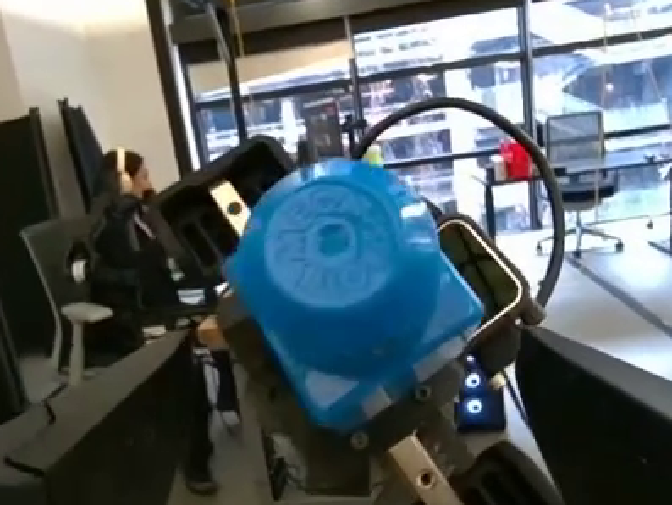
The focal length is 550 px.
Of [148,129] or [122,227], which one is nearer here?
[122,227]

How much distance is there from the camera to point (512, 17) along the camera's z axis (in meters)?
4.110

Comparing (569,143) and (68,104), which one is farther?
(569,143)

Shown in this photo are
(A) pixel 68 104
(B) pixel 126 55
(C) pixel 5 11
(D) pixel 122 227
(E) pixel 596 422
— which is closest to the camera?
(E) pixel 596 422

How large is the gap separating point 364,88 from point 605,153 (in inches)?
74.67

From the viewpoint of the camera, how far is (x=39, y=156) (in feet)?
11.209

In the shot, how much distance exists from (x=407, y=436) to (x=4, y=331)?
0.438 m

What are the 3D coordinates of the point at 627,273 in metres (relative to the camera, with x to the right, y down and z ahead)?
(2.060, 0.151, 3.968)

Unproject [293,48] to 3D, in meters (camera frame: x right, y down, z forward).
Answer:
(-0.320, -1.524, 4.146)

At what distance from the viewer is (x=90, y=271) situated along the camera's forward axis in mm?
1539

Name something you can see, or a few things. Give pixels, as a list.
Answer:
- blue block [352,295]

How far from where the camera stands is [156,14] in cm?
198.0

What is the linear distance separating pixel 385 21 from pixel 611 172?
2073 mm

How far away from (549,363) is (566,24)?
4674mm

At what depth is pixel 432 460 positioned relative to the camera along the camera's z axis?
0.178m

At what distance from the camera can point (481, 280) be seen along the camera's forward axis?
8.44 inches

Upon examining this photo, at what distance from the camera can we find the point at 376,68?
4199 millimetres

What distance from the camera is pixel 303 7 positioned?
4.053m
